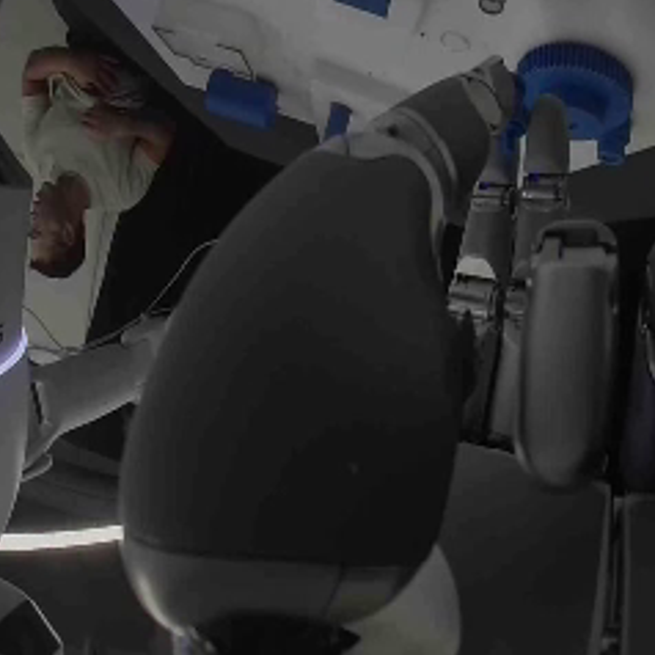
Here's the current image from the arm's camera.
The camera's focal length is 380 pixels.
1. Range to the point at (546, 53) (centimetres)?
The point at (546, 53) has a depth from the camera of 11.4 centimetres.
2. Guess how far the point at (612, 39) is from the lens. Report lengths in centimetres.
Relative to the camera, the point at (612, 39) sits at a depth of 9.2 centimetres.
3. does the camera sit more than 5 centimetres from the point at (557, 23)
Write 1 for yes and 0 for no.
1
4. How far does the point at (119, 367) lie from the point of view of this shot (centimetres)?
The camera sees the point at (119, 367) at a depth of 60.8 centimetres.
